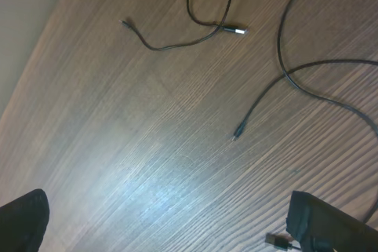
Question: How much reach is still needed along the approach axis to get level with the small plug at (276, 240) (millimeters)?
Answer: 173

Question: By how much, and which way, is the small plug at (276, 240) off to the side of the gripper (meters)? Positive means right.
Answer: 0.144

